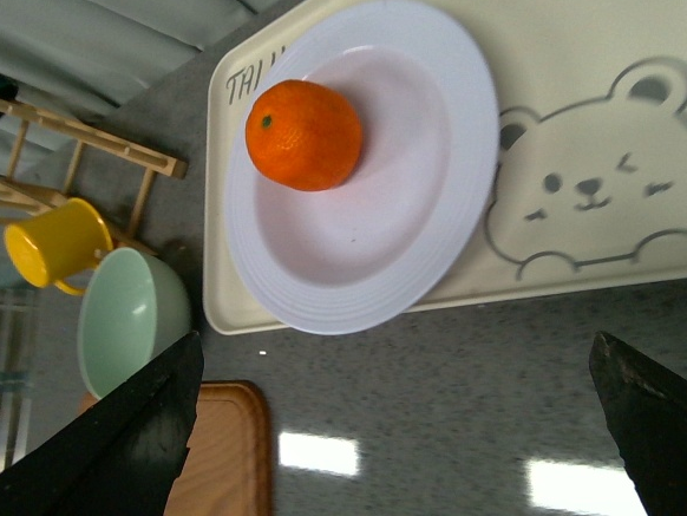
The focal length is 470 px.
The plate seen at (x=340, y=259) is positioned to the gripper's left.
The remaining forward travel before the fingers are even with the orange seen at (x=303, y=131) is 21 centimeters.
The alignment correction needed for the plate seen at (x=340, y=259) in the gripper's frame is 1 centimeter left and 11 centimeters down.
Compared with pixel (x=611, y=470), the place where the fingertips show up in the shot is higher.
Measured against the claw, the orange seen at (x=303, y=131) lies left.
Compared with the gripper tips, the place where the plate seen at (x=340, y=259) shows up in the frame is higher.
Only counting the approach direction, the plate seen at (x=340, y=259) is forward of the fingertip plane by 20 centimeters.
